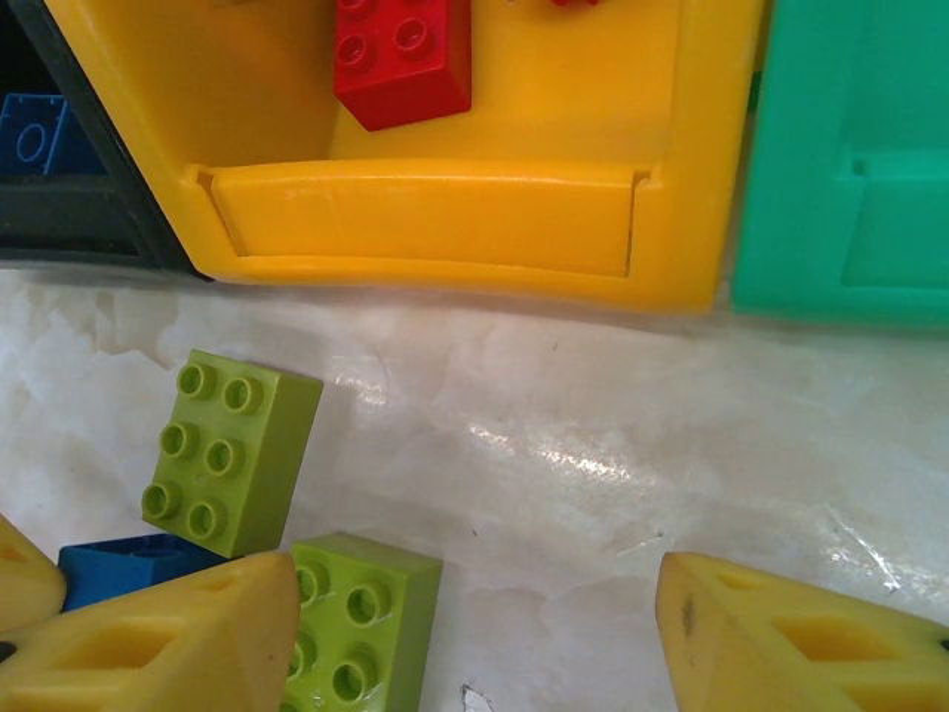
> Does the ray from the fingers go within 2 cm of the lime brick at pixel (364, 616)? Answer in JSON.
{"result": false}
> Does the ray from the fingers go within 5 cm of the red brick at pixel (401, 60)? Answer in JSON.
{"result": false}
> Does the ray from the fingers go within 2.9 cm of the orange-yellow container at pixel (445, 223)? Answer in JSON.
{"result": false}
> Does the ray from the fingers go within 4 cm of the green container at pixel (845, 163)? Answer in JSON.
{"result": false}
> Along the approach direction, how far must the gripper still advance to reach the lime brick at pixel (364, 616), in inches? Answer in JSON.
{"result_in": 0.9}
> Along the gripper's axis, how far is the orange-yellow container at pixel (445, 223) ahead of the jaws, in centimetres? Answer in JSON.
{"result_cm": 4.6}
